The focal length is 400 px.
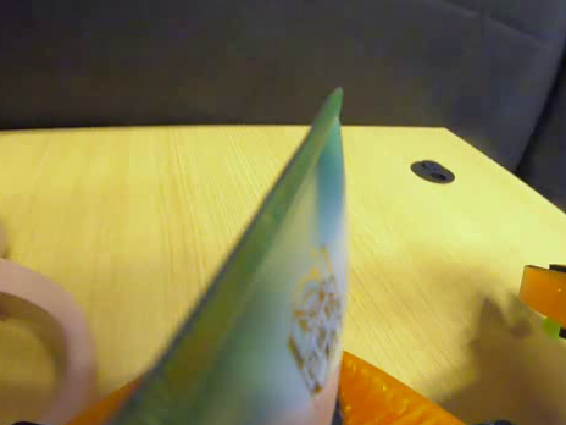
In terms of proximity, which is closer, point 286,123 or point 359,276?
point 359,276

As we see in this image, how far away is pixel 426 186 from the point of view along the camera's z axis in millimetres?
410

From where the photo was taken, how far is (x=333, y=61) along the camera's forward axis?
424 mm

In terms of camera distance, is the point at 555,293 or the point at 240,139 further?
the point at 240,139

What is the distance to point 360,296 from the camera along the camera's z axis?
0.871ft

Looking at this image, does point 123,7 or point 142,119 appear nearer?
point 123,7

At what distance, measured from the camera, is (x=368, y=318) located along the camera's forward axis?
0.814 ft

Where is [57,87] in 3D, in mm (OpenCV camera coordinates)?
(-236, -143, 340)

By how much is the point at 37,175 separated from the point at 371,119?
423 mm

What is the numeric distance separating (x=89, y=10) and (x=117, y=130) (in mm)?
165

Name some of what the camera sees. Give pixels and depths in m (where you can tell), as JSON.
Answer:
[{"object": "curved handle", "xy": [70, 326]}, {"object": "tabletop", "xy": [170, 214], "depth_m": 0.310}, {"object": "green tube", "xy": [248, 360]}]

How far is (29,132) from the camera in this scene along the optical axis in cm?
37.6

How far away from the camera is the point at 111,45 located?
32.6cm

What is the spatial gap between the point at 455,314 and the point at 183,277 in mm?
195

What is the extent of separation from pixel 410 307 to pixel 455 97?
16.70 inches

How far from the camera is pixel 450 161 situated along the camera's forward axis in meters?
0.477

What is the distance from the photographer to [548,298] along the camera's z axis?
19.9 cm

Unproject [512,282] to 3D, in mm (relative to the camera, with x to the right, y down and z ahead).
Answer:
(196, 73, 289)
